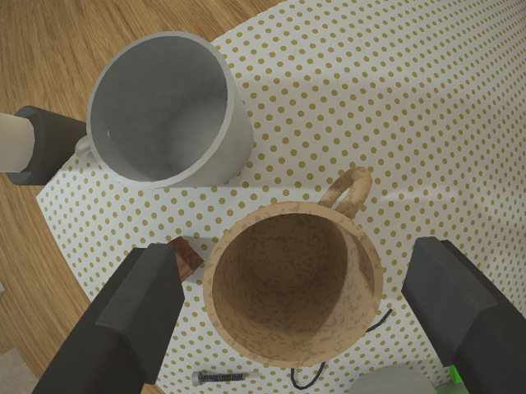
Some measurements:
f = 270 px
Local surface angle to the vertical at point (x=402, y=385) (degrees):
0
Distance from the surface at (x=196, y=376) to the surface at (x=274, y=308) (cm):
13
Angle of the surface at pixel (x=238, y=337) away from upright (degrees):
3
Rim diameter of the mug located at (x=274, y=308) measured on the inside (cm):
8
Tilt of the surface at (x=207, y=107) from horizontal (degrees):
0
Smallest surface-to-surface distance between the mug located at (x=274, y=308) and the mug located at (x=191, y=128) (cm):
3
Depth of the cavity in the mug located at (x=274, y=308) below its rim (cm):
9
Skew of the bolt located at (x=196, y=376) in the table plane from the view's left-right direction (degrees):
10
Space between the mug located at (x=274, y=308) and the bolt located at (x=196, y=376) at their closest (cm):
9
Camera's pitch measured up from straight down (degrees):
4
